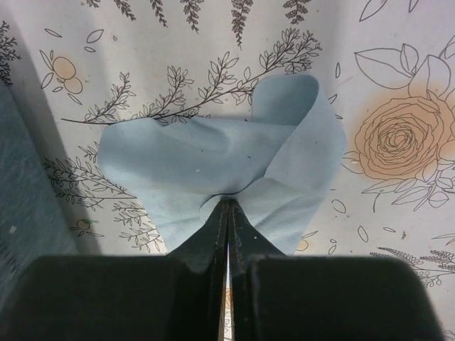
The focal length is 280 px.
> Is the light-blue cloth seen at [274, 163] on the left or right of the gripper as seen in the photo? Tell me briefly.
Right, that's it.
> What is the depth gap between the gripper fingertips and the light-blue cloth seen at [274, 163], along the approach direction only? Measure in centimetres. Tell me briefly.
Roughly 0.6 centimeters ahead of the tips.
